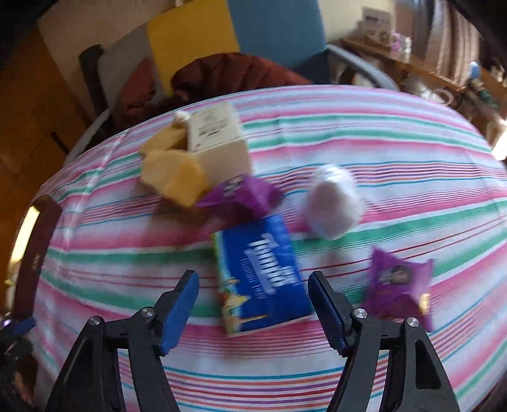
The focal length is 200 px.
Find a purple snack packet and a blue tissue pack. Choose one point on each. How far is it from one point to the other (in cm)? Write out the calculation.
Purple snack packet: at (398, 293), depth ≈ 8.4 cm
Blue tissue pack: at (263, 291), depth ≈ 11.4 cm
Gap across the image ≈ 7.9 cm
Depth gap = 11.4 - 8.4 = 3.0 cm
Total distance = √(gap across the image² + depth gap²) = √(7.9² + 3.0²) = 8.5 cm
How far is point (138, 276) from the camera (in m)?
0.157
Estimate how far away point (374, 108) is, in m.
0.230
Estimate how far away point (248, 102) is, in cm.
28.4
